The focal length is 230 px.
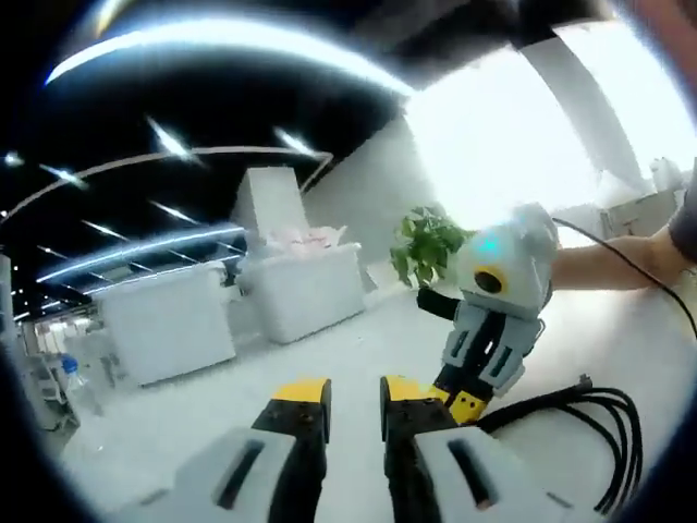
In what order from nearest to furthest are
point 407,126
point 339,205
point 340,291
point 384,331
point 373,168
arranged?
point 384,331, point 340,291, point 407,126, point 373,168, point 339,205

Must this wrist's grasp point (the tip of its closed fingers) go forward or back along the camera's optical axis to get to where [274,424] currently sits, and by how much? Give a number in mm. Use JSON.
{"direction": "back", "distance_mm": 64}

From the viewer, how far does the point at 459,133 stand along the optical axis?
203.3 cm

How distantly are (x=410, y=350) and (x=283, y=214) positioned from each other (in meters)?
2.847

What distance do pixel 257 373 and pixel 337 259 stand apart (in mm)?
435

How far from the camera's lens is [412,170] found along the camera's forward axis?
259.4 centimetres

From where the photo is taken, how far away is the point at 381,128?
2.743 m

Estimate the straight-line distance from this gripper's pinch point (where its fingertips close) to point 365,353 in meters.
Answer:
0.306

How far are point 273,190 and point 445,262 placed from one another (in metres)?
2.682

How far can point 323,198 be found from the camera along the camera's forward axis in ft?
13.023

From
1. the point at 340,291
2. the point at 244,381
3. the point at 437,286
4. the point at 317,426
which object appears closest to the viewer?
the point at 317,426

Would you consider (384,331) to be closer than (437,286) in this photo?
Yes

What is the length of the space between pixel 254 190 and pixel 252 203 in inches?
7.11

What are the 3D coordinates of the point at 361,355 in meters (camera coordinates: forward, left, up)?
(0.404, -0.007, -0.167)

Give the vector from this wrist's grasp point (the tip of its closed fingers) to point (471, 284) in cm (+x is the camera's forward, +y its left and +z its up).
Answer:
(4.0, -9.2, 3.5)

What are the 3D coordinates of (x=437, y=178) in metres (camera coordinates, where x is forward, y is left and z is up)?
(2.379, -0.914, 0.995)

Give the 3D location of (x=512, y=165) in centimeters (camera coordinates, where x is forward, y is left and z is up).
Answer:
(171.6, -152.0, 98.3)

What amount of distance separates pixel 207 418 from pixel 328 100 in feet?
9.485

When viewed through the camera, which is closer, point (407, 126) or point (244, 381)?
point (244, 381)

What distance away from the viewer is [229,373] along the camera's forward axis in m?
0.440

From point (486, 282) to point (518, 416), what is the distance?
0.124m

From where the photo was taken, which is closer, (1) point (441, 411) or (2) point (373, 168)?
(1) point (441, 411)

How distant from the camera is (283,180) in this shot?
2.982 meters

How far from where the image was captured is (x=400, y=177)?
2742 mm

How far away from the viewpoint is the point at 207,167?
245.6cm

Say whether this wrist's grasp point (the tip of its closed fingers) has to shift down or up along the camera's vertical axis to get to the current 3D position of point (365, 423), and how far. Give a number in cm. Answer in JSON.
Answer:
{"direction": "down", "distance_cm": 11.4}

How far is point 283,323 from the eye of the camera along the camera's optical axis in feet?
1.984
